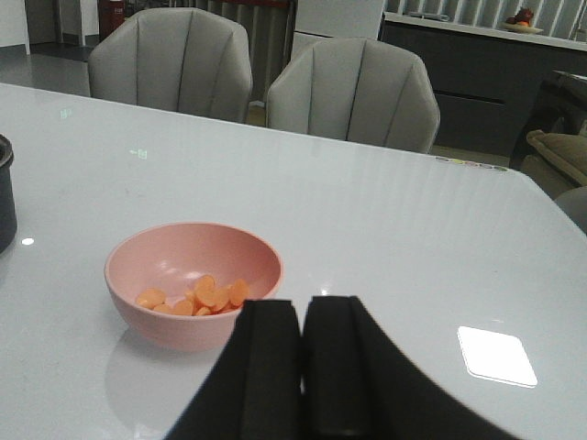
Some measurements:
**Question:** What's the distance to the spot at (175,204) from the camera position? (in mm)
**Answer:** 570 millimeters.

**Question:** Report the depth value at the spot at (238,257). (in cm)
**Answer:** 41.3 centimeters.

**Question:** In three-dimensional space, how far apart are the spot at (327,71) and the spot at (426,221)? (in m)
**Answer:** 0.829 meters.

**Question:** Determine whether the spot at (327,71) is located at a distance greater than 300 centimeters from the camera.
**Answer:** No.

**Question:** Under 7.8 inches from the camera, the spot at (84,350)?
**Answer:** No.

